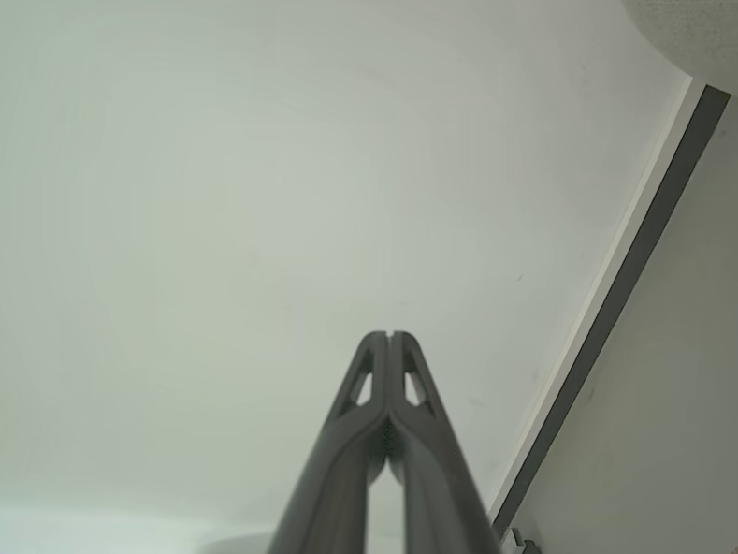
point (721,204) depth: 0.589 m
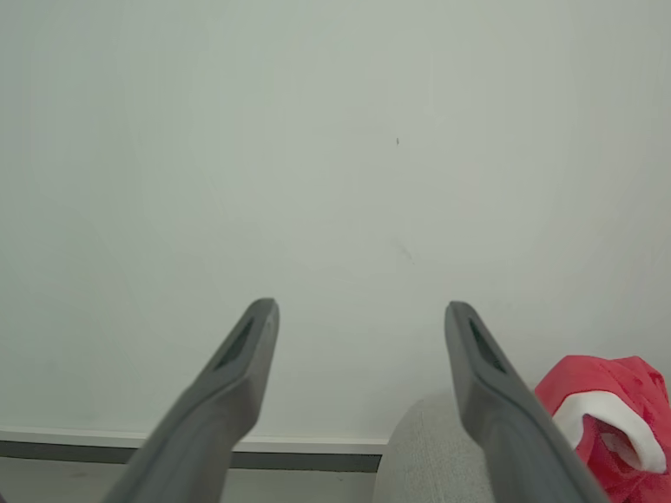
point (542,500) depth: 0.056 m
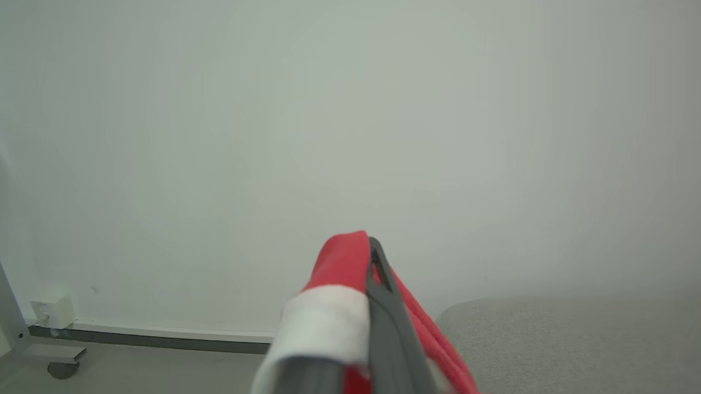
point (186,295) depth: 0.786 m
